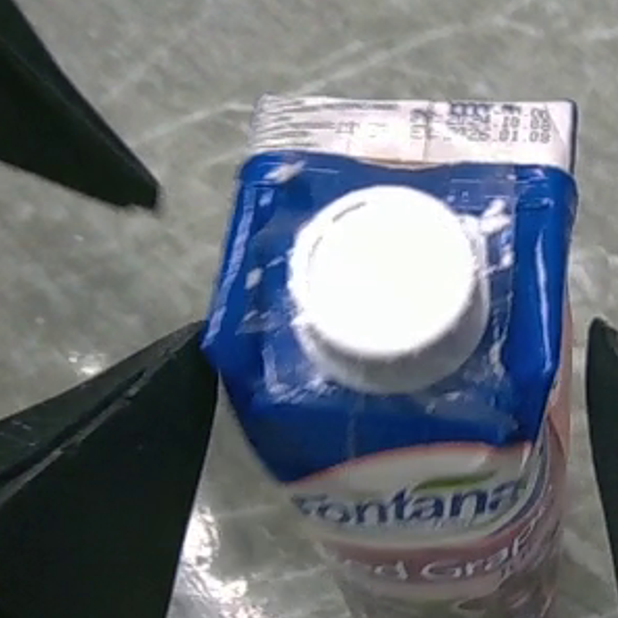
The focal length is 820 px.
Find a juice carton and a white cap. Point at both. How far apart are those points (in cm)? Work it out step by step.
Juice carton: at (390, 342), depth: about 12.4 cm
White cap: at (390, 269), depth: about 13.0 cm
Difference across the image: about 1.1 cm
Depth difference = 13.0 - 12.4 = 0.6 cm
Distance = sqrt(difference across the image^2 + depth difference^2) = sqrt(1.1^2 + 0.6^2) = 1.3 cm
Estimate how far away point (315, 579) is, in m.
0.332
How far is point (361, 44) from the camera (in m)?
0.439
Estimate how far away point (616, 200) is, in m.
0.389
